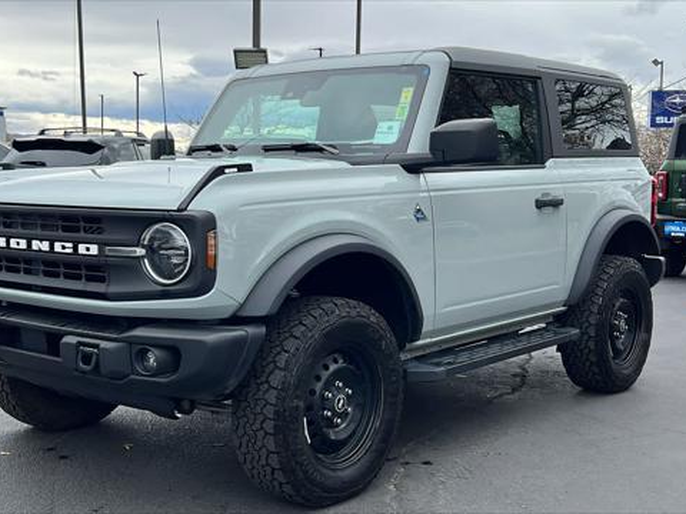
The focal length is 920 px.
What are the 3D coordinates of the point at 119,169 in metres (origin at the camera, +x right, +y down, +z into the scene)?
(-0.98, -0.38, 4.02)

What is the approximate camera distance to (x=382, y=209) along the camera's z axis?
13.5 ft

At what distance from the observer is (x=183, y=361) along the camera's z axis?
338 cm

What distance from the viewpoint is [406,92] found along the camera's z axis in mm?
4664

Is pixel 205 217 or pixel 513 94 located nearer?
pixel 205 217

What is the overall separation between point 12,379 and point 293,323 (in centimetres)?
176

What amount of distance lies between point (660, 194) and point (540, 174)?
6514mm

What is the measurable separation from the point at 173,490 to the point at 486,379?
2.74 meters

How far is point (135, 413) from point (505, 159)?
8.33 ft

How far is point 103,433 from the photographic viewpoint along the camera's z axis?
4929mm

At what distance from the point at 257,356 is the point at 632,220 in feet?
10.4

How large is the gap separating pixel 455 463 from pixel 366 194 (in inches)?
55.6

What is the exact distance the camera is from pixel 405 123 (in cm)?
453

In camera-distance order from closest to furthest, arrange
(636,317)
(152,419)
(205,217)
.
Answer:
(205,217), (152,419), (636,317)

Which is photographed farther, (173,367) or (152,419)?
(152,419)

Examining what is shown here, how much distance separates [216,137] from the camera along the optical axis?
17.3 ft

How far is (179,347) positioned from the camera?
338 cm

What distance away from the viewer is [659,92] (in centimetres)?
3350

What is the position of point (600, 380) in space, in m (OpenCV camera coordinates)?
(1.59, 0.76, 5.73)

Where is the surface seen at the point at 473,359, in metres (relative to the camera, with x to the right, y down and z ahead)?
(0.65, 0.51, 4.64)

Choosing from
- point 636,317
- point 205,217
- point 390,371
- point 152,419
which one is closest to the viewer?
point 205,217

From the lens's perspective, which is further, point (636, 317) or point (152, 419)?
point (636, 317)

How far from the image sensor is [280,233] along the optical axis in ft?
12.0
